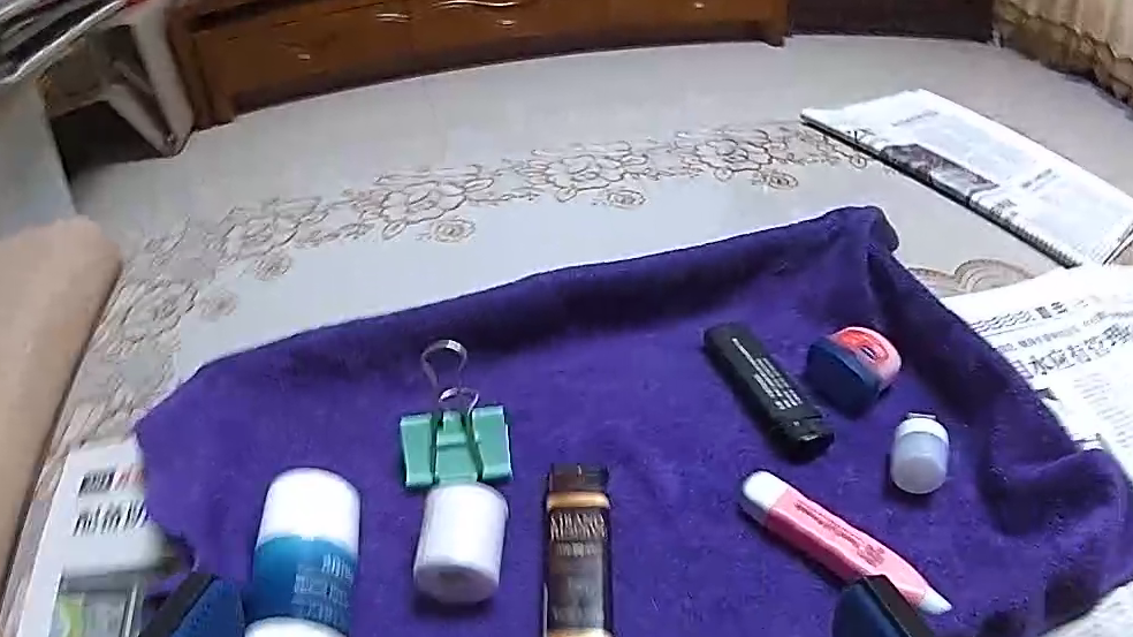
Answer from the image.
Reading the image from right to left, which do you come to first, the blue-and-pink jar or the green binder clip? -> The blue-and-pink jar.
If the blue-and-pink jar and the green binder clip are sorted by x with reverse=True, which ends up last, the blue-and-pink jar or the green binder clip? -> The green binder clip.
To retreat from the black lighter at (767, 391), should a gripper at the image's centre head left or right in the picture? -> Left.
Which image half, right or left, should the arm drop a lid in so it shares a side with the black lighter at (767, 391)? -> Right.
